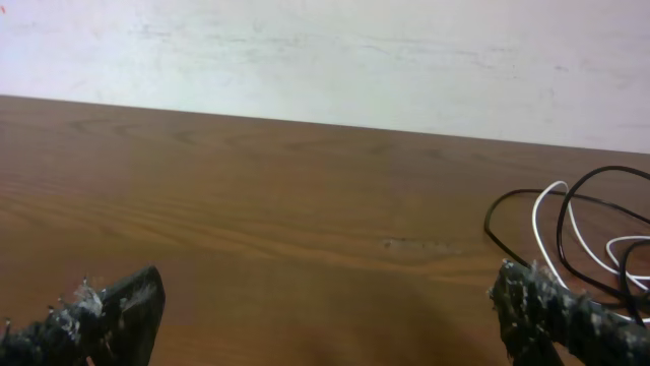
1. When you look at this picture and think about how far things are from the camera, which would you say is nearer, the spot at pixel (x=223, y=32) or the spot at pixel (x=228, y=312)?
It's the spot at pixel (x=228, y=312).
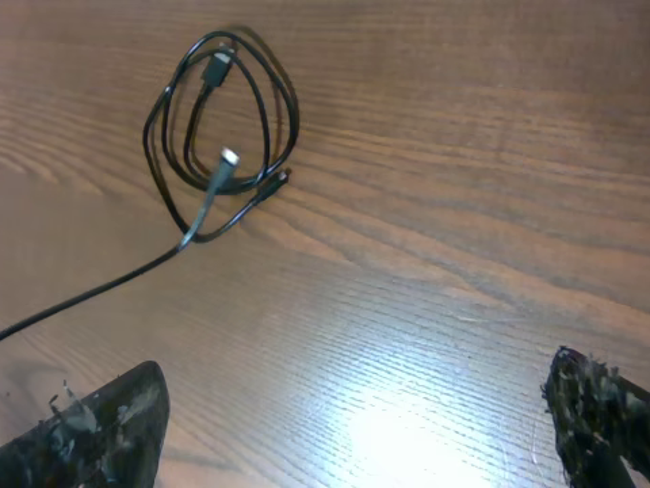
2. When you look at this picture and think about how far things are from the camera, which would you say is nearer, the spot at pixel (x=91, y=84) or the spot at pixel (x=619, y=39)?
It's the spot at pixel (x=619, y=39).
